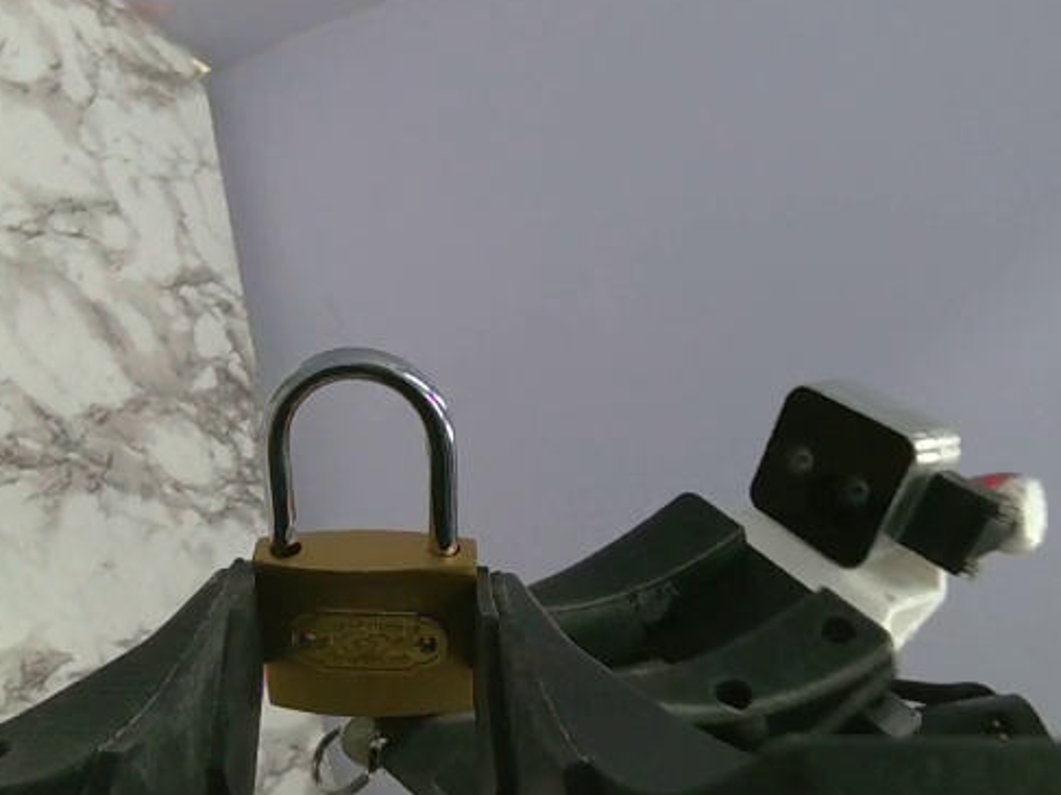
the brass padlock seen at (367, 613) grip opening: 3 centimeters
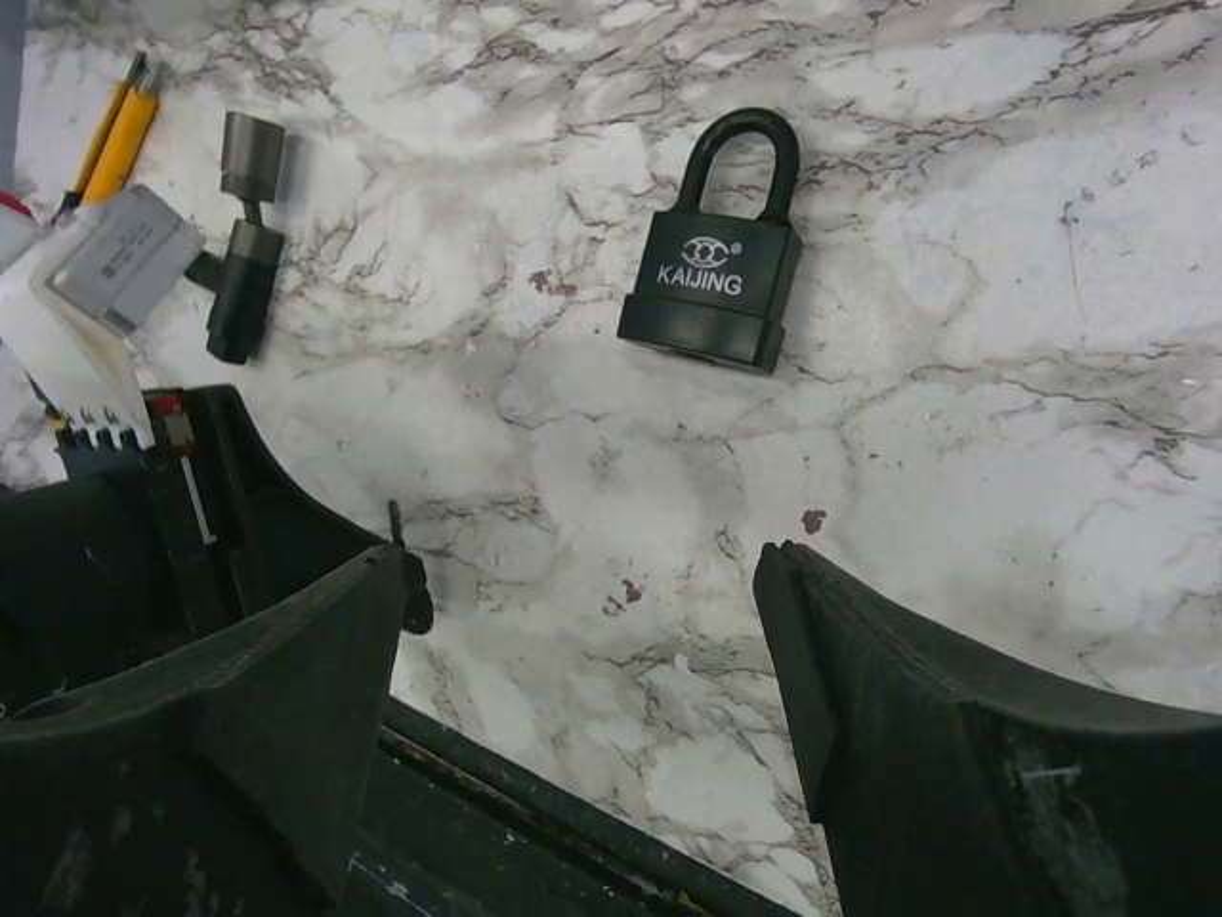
the padlock seen at (715, 277) grip opening: 5 centimeters
